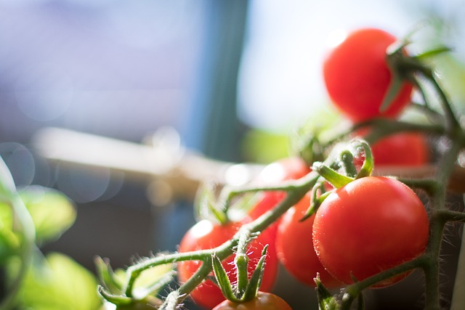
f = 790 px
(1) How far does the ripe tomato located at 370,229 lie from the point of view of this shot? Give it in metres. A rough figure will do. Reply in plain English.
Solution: The distance between the lens and the ripe tomato located at 370,229 is 0.19 meters.
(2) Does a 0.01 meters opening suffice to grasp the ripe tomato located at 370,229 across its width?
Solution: No
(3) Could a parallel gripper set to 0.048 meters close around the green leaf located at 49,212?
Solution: Yes
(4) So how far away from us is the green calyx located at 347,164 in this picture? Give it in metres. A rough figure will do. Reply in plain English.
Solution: Relative to the camera, the green calyx located at 347,164 sits at a depth of 0.20 meters.
